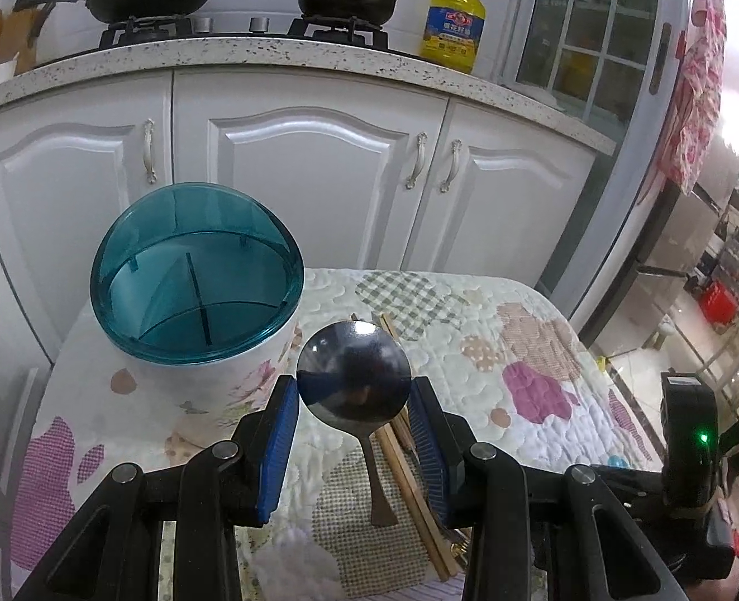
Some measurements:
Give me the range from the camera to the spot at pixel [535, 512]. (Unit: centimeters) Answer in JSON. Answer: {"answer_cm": 6.3}
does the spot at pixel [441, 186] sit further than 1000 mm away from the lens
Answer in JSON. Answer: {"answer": false}
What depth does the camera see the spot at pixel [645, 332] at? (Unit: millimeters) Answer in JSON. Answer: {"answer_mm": 1238}
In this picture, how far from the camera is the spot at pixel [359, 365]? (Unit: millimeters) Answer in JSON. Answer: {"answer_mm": 124}
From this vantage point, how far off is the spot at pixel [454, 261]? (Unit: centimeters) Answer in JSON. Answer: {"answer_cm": 76.4}
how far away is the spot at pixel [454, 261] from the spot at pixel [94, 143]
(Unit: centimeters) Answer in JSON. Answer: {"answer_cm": 75.7}
